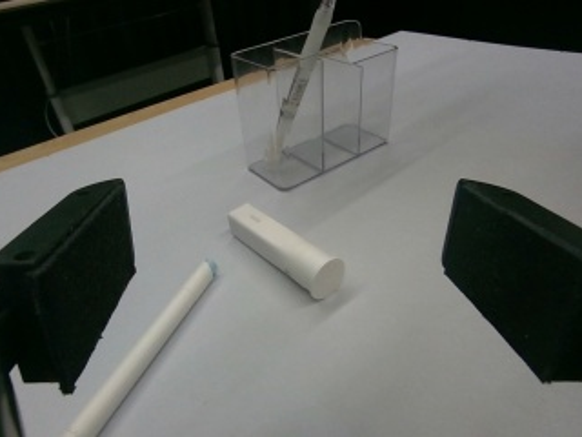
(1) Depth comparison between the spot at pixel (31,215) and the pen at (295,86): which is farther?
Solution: I think the spot at pixel (31,215).
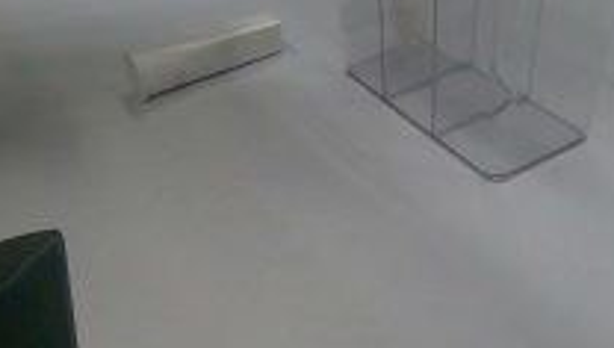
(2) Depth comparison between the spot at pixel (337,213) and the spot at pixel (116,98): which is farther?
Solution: I think the spot at pixel (116,98).
